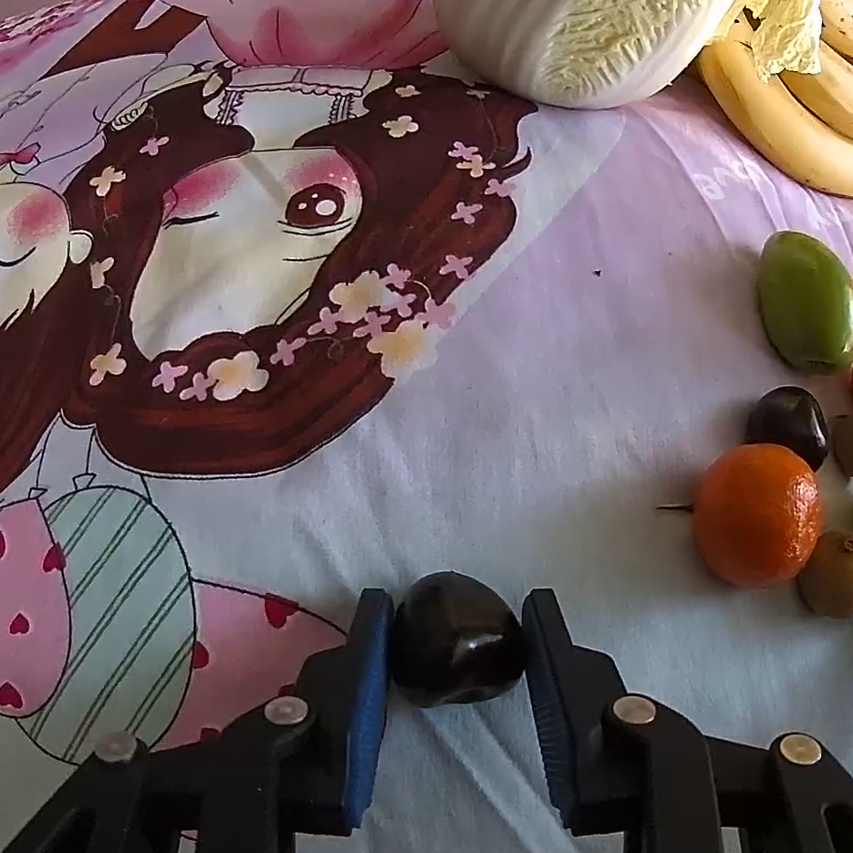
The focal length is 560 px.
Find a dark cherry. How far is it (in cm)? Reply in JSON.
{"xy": [456, 644], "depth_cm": 10.2}
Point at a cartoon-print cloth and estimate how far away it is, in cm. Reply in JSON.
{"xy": [203, 315], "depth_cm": 14.8}
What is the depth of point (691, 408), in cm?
15.2
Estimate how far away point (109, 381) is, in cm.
13.9
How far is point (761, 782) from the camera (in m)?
0.060
